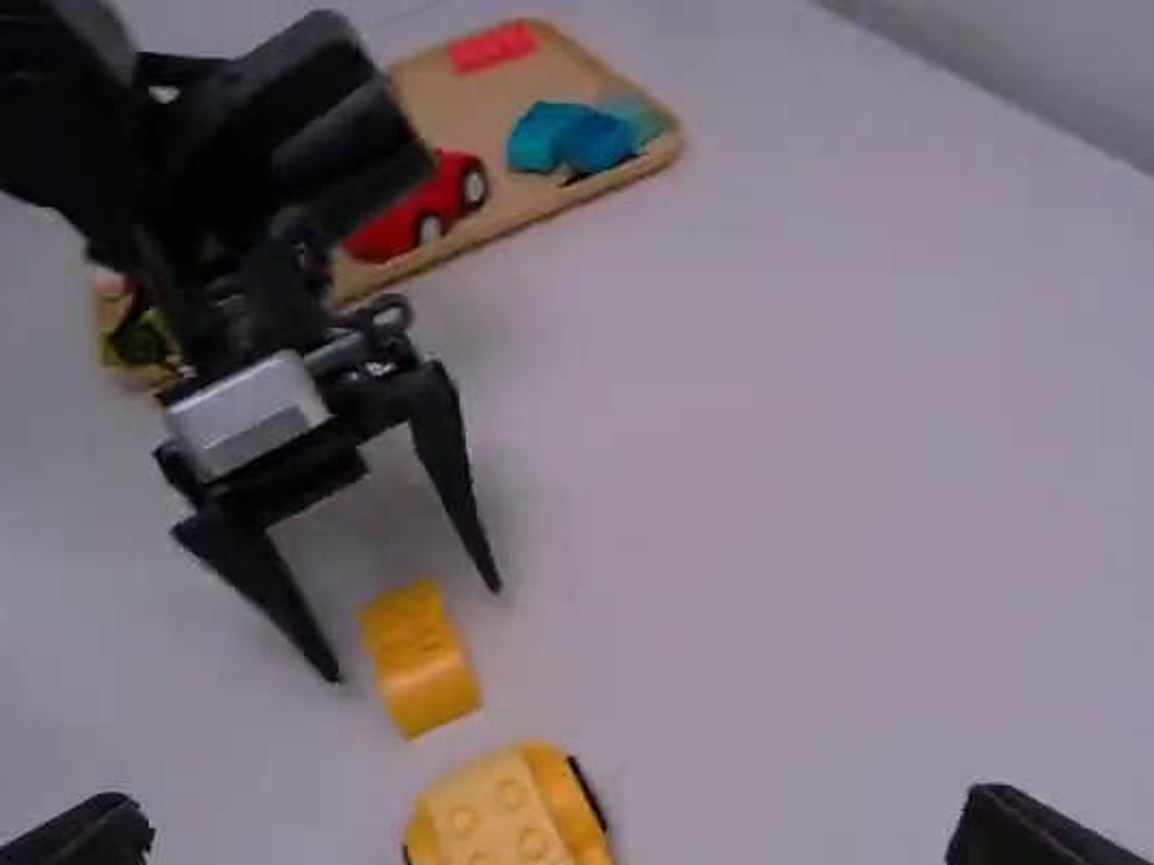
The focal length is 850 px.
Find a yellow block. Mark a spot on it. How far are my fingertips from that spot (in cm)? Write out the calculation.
Where the fingertips would meet: pixel (554, 838), depth ≈ 9.5 cm
Yellow block: pixel (428, 689), depth ≈ 30.4 cm
Ahead = object depth − fingertip depth = 30.4 − 9.5 = 20.9 cm
Right of the fingertips ≈ -4.4 cm
Down from the fingertips ≈ 2.3 cm
Distance = √(ahead² + right² + down²) = √(20.9² + (-4.4)² + 2.3²) = 21.5 cm
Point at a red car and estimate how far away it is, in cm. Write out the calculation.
Pixel: (423, 216)
Edge pixels: (374, 262), (478, 158)
Size in pixels = √((478 − 374)² + (262 − 158)²) = 147 px
True size ≈ 9.1 cm
Depth = focal length × true size ÷ size in pixels = 850 × 9.1 ÷ 147 = 52.6 cm
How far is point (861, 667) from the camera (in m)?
0.294
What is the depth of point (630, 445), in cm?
38.0
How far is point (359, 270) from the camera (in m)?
0.503
